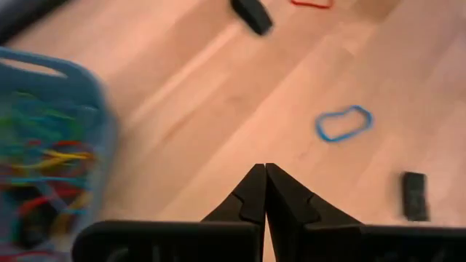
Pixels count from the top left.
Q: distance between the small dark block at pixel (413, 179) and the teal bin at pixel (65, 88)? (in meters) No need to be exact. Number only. 0.37
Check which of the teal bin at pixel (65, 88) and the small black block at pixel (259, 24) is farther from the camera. small black block
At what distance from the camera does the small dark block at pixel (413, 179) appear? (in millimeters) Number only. 263
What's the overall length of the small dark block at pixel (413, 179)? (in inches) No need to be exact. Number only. 2
